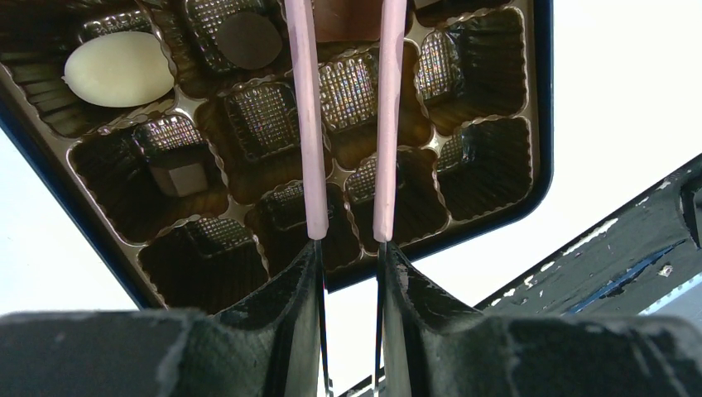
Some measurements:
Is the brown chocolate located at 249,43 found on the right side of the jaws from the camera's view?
No.
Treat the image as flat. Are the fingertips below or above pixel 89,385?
Above.
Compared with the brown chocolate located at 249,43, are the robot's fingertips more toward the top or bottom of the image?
Bottom.
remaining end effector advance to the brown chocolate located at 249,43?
Around 6.0 cm.
